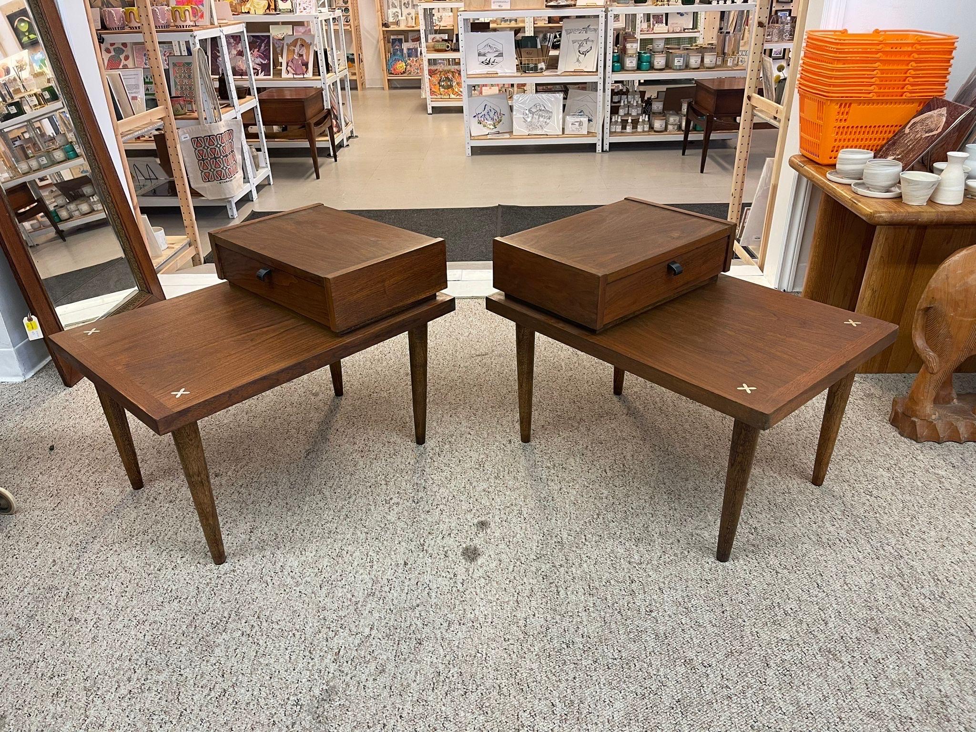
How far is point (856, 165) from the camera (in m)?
2.340
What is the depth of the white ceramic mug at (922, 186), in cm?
211.7
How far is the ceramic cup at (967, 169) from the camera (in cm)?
220.1
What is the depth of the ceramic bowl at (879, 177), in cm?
220.3
